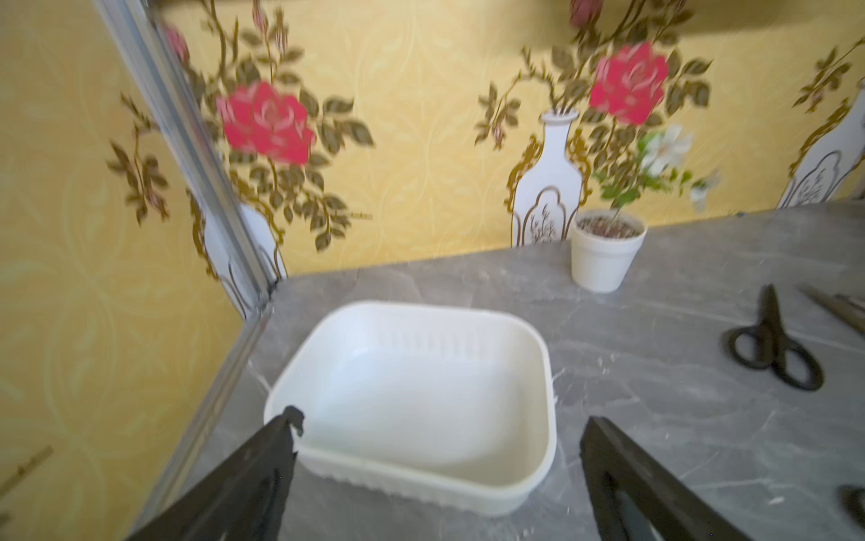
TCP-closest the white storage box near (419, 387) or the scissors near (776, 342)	the white storage box
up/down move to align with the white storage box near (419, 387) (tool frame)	down 7.2 inches
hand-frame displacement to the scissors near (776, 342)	right 14.7 inches, down 5.3 inches, forward 7.6 inches
